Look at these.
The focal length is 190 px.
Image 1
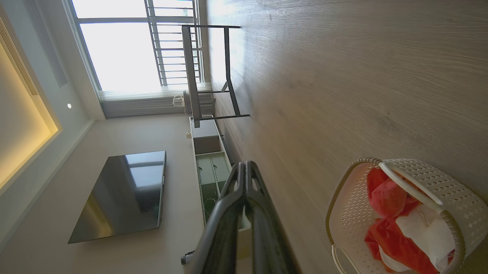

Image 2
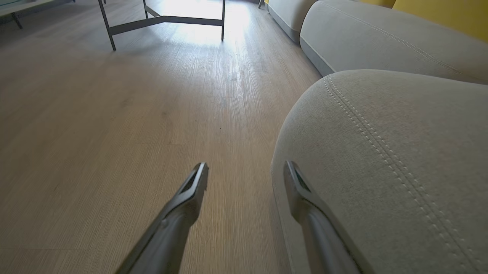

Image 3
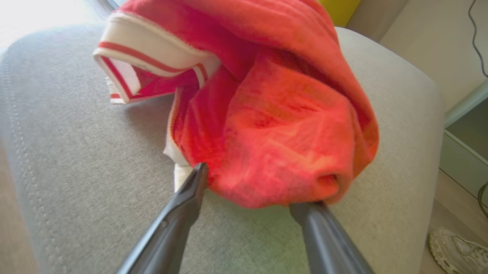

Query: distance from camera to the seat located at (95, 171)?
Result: 0.4 feet.
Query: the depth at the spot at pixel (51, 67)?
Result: 0.6 feet.
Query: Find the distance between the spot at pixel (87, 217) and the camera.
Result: 0.4 feet.
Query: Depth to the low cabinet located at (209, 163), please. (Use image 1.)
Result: 6.3 feet.
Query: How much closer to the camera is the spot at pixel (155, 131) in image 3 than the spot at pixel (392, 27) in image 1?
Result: 1.0 feet.
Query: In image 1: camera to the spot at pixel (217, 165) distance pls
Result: 6.2 feet.
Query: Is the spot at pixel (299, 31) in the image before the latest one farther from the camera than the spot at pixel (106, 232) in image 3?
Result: Yes.
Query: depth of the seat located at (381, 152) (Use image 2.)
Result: 0.5 feet.
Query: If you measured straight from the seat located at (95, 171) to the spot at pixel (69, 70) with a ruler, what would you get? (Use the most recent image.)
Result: 0.4 feet.
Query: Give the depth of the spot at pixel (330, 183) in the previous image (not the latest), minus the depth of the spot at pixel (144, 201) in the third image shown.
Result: 0.3 feet.
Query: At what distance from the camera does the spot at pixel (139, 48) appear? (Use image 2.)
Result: 3.6 feet.
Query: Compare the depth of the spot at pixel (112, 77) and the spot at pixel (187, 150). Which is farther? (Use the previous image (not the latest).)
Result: The spot at pixel (112, 77).
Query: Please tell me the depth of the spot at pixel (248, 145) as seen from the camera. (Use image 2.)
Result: 2.0 feet.
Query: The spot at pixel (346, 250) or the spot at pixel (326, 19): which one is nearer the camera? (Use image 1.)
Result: The spot at pixel (346, 250).
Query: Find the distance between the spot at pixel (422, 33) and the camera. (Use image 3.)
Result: 3.0 feet.
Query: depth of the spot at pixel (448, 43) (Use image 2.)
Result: 1.5 feet.
